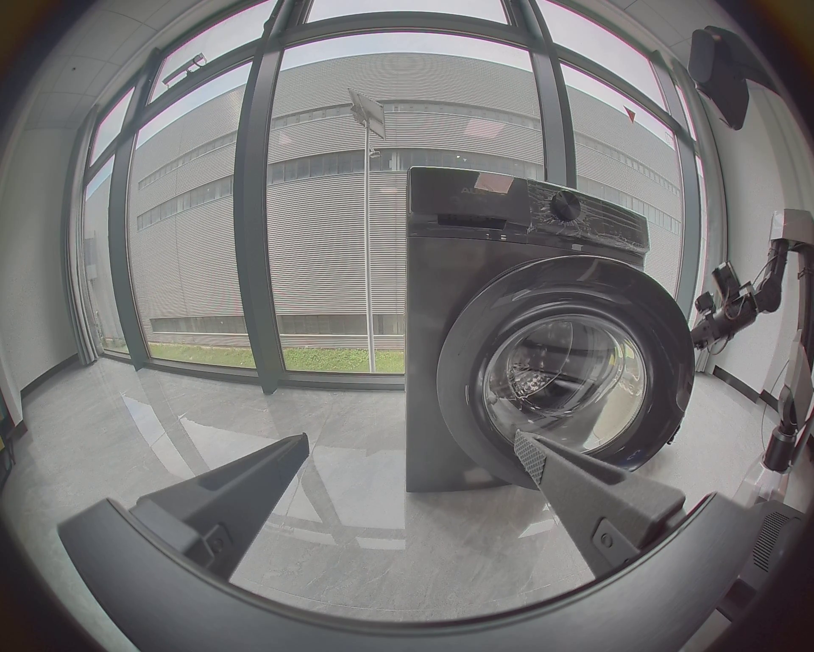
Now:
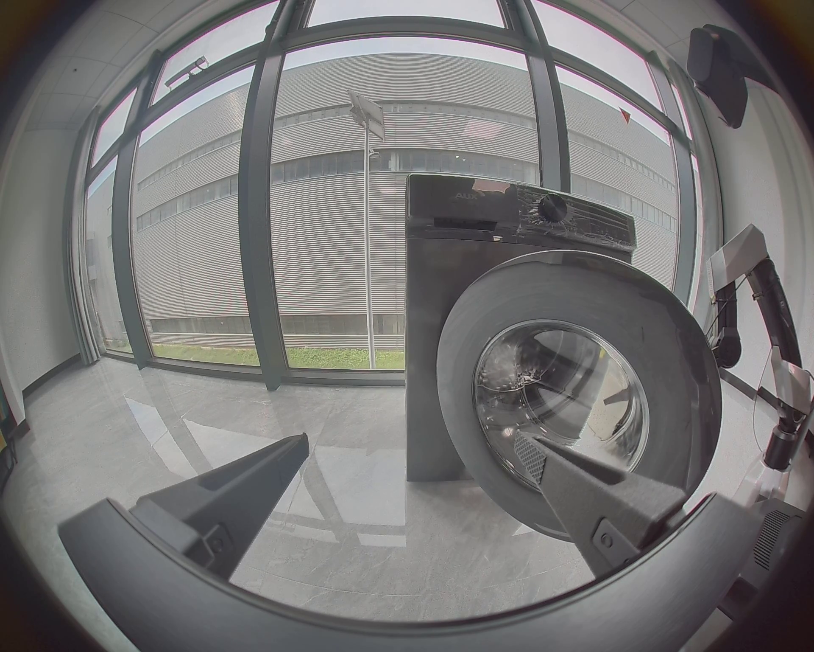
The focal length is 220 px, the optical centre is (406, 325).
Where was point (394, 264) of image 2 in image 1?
[395, 264]
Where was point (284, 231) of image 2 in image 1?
[282, 231]
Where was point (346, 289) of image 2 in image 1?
[345, 291]
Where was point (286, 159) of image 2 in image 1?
[285, 159]
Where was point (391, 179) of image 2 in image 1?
[391, 178]
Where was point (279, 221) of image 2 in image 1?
[277, 221]
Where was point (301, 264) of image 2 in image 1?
[299, 264]
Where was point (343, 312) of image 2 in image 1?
[342, 314]
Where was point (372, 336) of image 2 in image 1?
[372, 336]
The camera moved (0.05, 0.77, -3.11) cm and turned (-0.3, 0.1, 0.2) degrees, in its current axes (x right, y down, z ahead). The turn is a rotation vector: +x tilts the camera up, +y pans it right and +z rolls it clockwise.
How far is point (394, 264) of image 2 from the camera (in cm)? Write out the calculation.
Same point in image 1: (395, 264)
Lens distortion: small
Without the rotation = (395, 264) rotated by (0.3, -0.1, -0.2) degrees = (394, 263)
Disparity in y = 263 − 264 = -1 px, too small to triangulate
Depth ≈ 103.9 cm
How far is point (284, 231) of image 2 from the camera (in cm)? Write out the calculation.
Same point in image 1: (282, 231)
Lens distortion: too large to triangulate
Depth ≈ 98.2 cm
